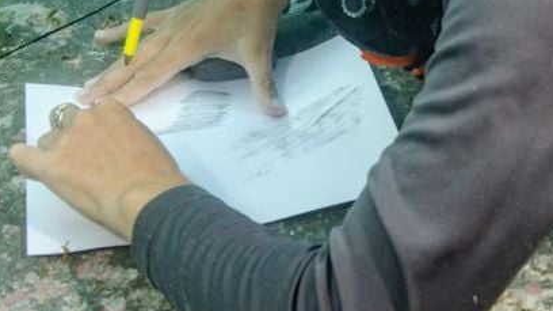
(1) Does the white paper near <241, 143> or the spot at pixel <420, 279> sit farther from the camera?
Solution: The white paper near <241, 143>.
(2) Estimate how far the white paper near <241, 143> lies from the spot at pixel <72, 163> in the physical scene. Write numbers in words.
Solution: Thirteen centimetres.
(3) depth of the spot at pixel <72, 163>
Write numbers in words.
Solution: Sixty-three centimetres.
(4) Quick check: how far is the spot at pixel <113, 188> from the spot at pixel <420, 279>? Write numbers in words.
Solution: Twenty-three centimetres.
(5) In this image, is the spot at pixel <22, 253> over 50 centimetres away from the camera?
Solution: Yes.
